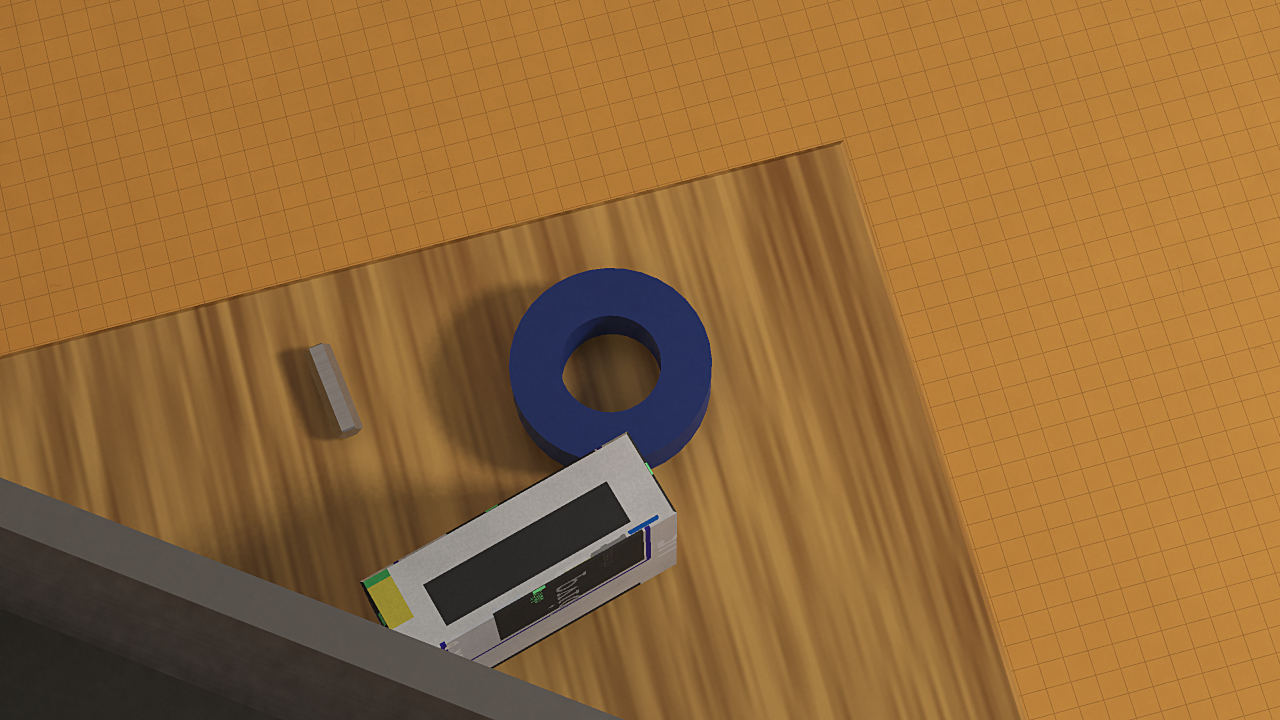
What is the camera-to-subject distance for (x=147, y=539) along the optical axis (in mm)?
695

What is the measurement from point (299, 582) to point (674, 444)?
4.95 inches

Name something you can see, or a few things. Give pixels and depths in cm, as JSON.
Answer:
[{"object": "box", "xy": [533, 559], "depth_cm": 79.9}]

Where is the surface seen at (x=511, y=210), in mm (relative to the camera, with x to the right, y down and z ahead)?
(-74, -86, 1577)

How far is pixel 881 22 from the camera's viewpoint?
1.610 m

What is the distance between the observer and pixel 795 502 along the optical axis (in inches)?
34.33

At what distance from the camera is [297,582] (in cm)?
86.6

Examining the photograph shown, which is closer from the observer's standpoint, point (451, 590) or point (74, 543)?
point (74, 543)

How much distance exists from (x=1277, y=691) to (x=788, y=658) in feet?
2.309

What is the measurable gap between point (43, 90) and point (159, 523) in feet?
2.573

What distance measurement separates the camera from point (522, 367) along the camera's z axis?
34.11 inches

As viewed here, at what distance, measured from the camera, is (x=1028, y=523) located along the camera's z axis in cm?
151.8

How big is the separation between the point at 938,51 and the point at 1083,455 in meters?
0.255

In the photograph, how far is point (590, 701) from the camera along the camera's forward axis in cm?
85.3

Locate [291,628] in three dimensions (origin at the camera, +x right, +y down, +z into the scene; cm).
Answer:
(-8.7, 6.7, 68.8)

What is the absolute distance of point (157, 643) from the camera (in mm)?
793

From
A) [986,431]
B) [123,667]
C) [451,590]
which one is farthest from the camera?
[986,431]
